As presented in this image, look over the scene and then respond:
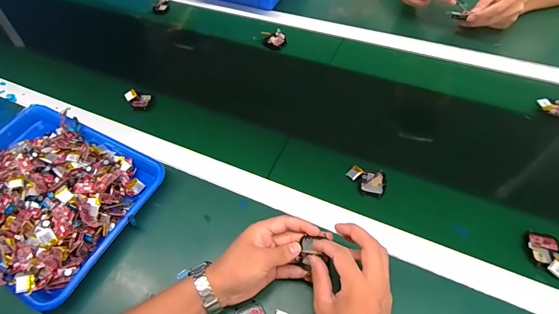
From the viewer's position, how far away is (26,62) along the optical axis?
53.33 inches

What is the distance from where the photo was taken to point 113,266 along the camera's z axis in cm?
45.9

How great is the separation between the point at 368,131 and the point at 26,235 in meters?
1.061

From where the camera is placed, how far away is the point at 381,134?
1212 millimetres

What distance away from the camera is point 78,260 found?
0.439m

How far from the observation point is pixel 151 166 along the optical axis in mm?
512

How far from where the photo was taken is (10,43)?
1.198 m

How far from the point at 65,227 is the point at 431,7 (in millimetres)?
931

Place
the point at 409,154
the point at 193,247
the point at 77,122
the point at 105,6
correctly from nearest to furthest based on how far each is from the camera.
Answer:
the point at 193,247 → the point at 77,122 → the point at 105,6 → the point at 409,154

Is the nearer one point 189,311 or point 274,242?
point 189,311

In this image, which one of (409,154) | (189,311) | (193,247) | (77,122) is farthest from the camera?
(409,154)

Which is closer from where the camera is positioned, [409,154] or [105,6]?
[105,6]

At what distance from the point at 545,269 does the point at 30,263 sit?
65.3cm

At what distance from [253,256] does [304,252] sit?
6.8 cm

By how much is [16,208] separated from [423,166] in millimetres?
1106

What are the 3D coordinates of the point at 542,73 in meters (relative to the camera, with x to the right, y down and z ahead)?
(0.471, -0.152, 0.663)

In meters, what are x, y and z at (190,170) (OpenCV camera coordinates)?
(-0.147, 0.021, 0.542)

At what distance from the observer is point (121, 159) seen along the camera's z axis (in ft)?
1.760

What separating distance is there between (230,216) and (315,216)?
14.5cm

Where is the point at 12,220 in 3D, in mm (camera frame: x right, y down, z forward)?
(-358, 86, 424)

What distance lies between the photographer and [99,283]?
1.468 feet

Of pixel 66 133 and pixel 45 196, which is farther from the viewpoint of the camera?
pixel 66 133

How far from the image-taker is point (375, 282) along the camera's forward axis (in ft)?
1.181
